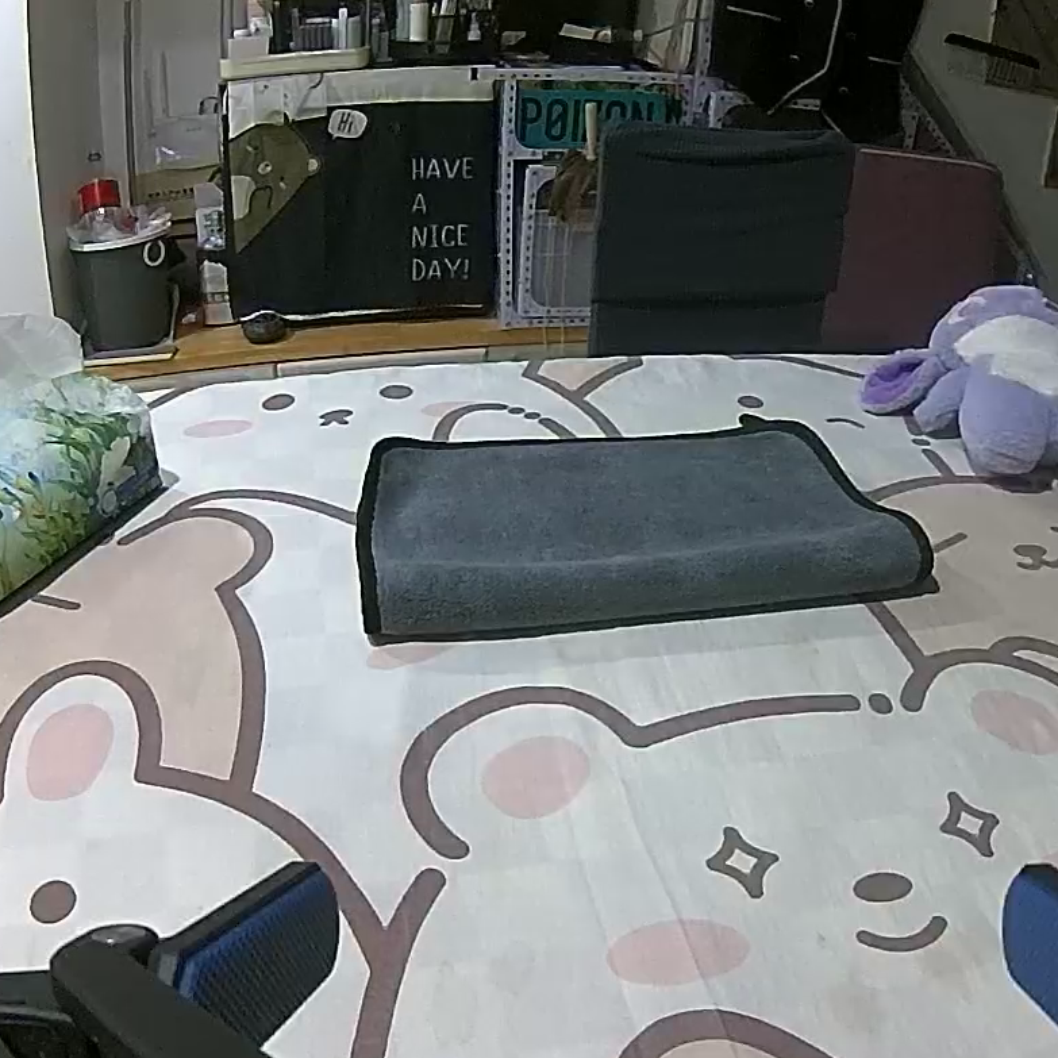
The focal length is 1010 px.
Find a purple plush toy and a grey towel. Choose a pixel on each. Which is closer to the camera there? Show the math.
Purple plush toy: at (1014, 373), depth ≈ 67.9 cm
Grey towel: at (541, 533), depth ≈ 54.5 cm
Comparison: 54.5 < 67.9
Closer to the camera: grey towel
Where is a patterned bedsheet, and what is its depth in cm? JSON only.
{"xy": [661, 887], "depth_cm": 37.1}
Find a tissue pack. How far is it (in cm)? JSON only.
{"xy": [31, 453], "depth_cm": 46.5}
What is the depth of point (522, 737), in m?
0.432
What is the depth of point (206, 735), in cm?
41.1
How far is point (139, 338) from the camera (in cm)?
202.5
